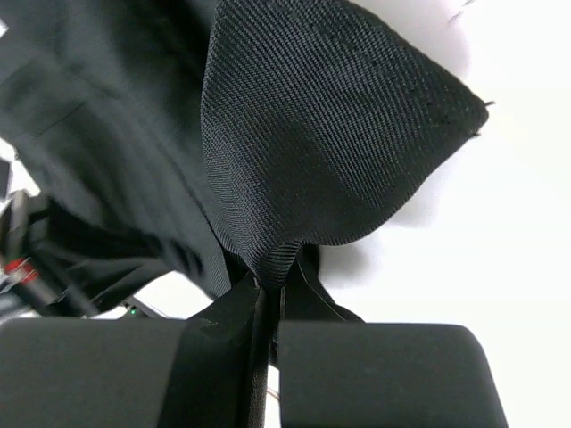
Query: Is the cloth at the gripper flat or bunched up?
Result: The cloth is bunched up where the gripper pinches it.
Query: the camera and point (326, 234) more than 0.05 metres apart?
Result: yes
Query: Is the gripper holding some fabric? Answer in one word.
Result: Yes
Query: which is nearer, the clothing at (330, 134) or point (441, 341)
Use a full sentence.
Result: Depth-wise, of the clothing at (330, 134) and point (441, 341), the nearer is point (441, 341).
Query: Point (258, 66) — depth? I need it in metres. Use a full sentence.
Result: From the lens, point (258, 66) is about 0.099 metres away.
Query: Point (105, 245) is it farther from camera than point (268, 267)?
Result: yes
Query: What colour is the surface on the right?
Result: The surface on the right is white.
